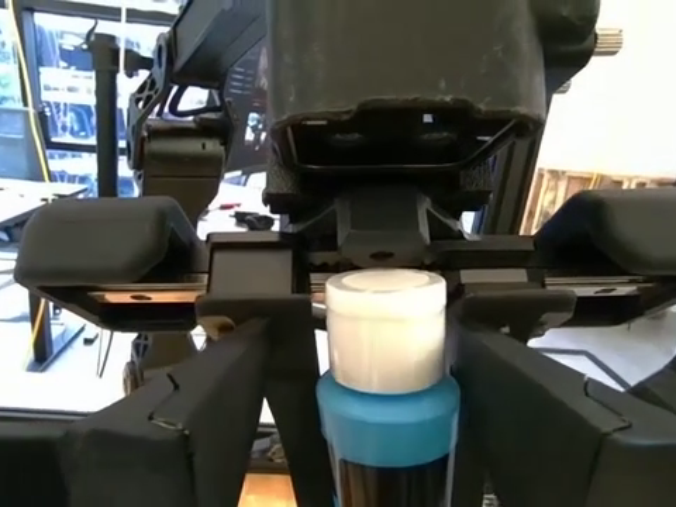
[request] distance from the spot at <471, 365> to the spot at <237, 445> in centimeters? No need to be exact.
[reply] Roughly 5 cm.
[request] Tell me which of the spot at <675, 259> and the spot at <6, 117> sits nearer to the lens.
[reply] The spot at <675, 259>.
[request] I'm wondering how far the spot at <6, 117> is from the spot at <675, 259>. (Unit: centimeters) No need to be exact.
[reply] Roughly 349 cm.
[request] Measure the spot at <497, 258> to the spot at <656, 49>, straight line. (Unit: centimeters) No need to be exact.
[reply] Roughly 362 cm.
